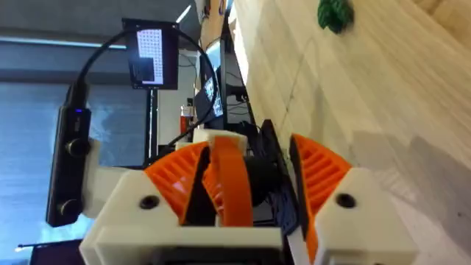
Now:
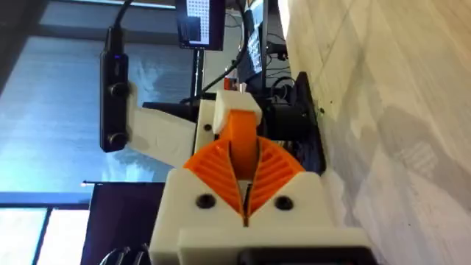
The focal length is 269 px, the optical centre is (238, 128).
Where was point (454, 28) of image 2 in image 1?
[421, 94]
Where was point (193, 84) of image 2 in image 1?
[148, 123]
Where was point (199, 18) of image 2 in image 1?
[151, 59]
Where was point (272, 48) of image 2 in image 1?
[230, 90]
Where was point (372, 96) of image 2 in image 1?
[344, 150]
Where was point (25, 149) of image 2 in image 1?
out of view
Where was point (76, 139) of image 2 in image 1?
[9, 194]
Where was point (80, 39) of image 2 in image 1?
[17, 82]
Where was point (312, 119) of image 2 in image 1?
[282, 168]
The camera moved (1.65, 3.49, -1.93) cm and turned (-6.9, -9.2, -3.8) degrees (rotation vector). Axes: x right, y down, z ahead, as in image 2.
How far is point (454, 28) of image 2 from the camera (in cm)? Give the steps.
Match in image 1: (421, 94)
Lens distortion: small
With the camera's turn undone = (421, 94) rotated by (6.9, 9.2, 3.8) degrees = (501, 69)
Shift in x = 501 − 454 = 47 px
Pixels from centre = 501 − 238 = 263 px
Depth = (focal length × move right − pixels from centre × move ahead) / shift = (269 × 1.65 − 263 × (-1.93)) / 47 = (443.85 − (-507.59)) / 47 = 951.44 / 47 = 20.2 cm
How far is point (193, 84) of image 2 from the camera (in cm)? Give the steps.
Match in image 1: (148, 123)
Lens distortion: small
With the camera's turn undone = (148, 123) rotated by (6.9, 9.2, 3.8) degrees = (195, 87)
Shift in y = 87 − 84 = 3 px, too small to triangulate
Depth ≈ 240.8 cm
